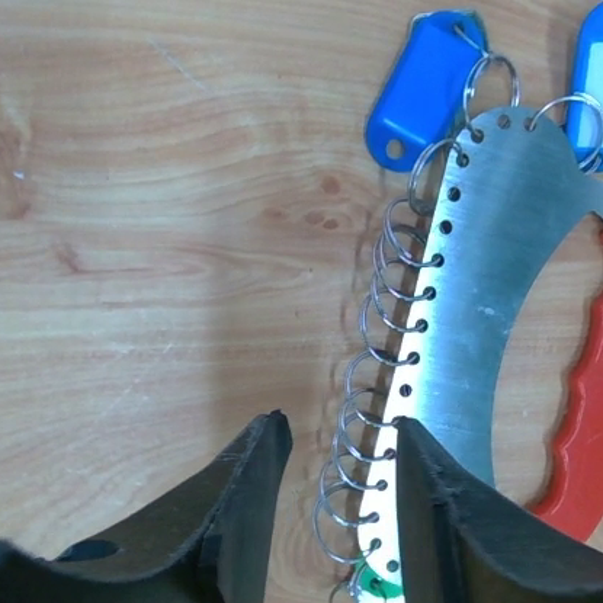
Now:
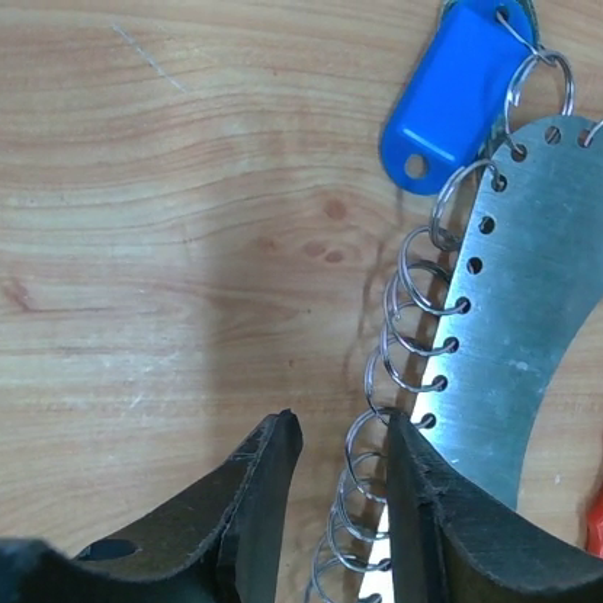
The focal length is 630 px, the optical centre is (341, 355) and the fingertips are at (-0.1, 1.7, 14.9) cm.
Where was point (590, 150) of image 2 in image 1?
[534, 133]
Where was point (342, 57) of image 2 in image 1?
[332, 63]
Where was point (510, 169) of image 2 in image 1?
[471, 148]
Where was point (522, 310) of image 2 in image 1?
[486, 264]
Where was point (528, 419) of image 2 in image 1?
[496, 357]
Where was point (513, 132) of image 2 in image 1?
[472, 120]
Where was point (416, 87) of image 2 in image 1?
[392, 86]
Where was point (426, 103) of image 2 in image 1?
[400, 98]
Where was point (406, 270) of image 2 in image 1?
[391, 231]
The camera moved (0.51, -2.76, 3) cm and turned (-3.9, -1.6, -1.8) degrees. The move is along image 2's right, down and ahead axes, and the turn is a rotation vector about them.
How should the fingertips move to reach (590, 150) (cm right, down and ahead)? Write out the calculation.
Same point in image 1: (534, 133)
Lens distortion: small
Corrected for the turn = (534, 133) rotated by (3.9, 1.6, 1.8) degrees = (567, 88)
Shift in y = 88 - 150 = -62 px
Pixels from centre = 88 - 355 = -267 px
Depth = (focal length · move down - pixels from centre · move ahead) / shift = (630 · (-2.76) - (-267) · 3) / (-62) = (-1738.8 - (-801)) / (-62) = -937.8 / (-62) = 15.1 cm
Right of the camera = (x - centre x) · depth / focal length = (590 - 341) · 15.1 / 630 = 6.0 cm
Down from the camera = (y - centre y) · depth / focal length = (150 - 355) · 15.1 / 630 = -4.9 cm
From the fingertips = (right, down, depth) - fingertips = (6.0, -4.9, 15.1) - (-0.1, 1.7, 14.9) = (6.1, -6.6, 0.2) cm
Between the fingers? no
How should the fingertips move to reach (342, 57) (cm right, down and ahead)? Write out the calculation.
Same point in image 1: (332, 63)
Lens distortion: small
Corrected for the turn = (332, 63) rotated by (3.9, 1.6, 1.8) degrees = (360, 9)
Shift in y = 9 - 57 = -48 px
Pixels from centre = 9 - 355 = -346 px
Depth = (focal length · move down - pixels from centre · move ahead) / shift = (630 · (-2.76) - (-346) · 3) / (-48) = (-1738.8 - (-1038)) / (-48) = -700.8 / (-48) = 14.6 cm
Right of the camera = (x - centre x) · depth / focal length = (342 - 341) · 14.6 / 630 = 0.0 cm
Down from the camera = (y - centre y) · depth / focal length = (57 - 355) · 14.6 / 630 = -6.9 cm
From the fingertips = (right, down, depth) - fingertips = (0.0, -6.9, 14.6) - (-0.1, 1.7, 14.9) = (0.1, -8.6, -0.3) cm
Between the fingers? no
